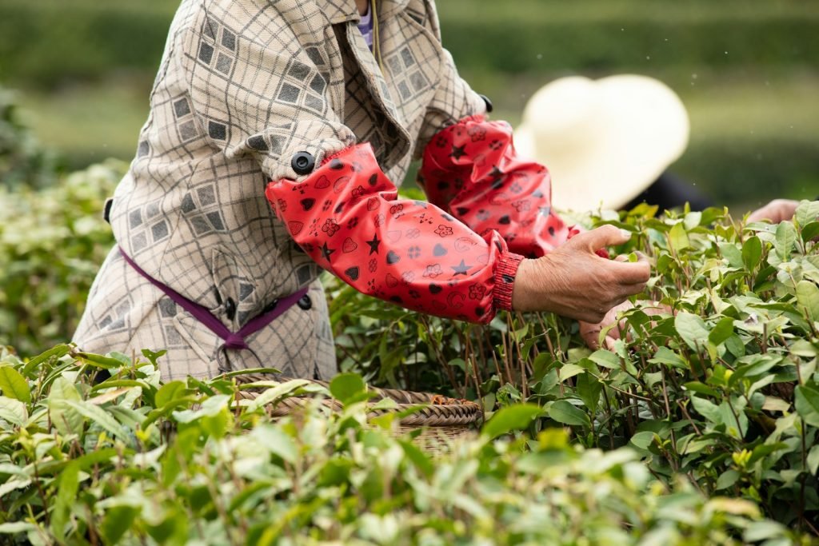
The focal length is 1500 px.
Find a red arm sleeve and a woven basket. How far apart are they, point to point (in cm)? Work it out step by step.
Red arm sleeve: at (393, 240), depth ≈ 169.8 cm
Woven basket: at (425, 417), depth ≈ 165.4 cm
Offset across the image ≈ 20.0 cm
Depth offset = 169.8 - 165.4 = 4.4 cm
Straight-line distance = √(offset across the image² + depth offset²) = √(20.0² + 4.4²) = 20.5 cm
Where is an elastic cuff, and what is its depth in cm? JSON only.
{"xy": [505, 280], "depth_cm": 170.1}
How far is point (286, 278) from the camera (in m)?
1.996
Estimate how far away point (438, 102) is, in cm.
203.4
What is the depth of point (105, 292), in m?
1.992
